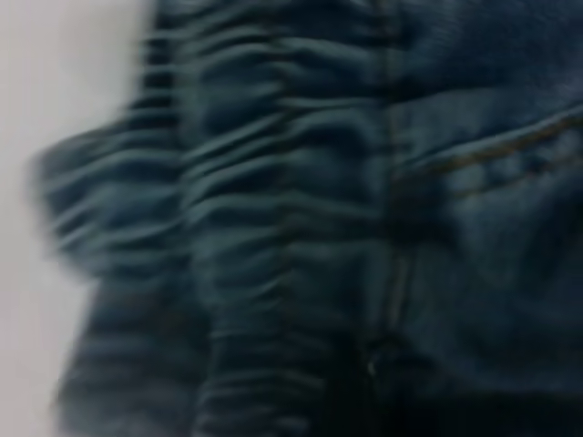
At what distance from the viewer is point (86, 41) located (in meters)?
0.165

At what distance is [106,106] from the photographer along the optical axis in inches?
6.73

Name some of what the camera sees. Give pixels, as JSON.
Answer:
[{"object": "waistband", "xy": [273, 199]}]

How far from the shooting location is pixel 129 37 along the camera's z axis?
160 millimetres

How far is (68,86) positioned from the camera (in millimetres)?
173

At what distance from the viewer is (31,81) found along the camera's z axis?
177 millimetres

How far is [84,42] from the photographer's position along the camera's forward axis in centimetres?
16.5

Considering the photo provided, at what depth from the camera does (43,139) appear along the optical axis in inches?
7.26
